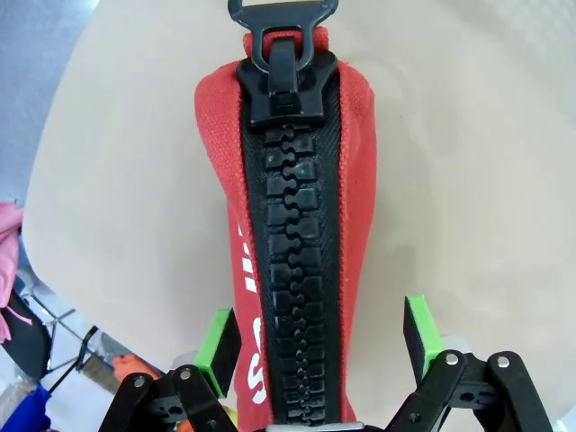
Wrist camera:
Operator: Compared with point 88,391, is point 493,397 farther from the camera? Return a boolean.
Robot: false
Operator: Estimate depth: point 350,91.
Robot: 97 millimetres
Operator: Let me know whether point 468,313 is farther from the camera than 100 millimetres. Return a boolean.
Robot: true
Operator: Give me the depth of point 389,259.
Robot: 194 millimetres
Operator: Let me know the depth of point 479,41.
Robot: 150 millimetres
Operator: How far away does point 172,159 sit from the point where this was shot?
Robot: 187 millimetres
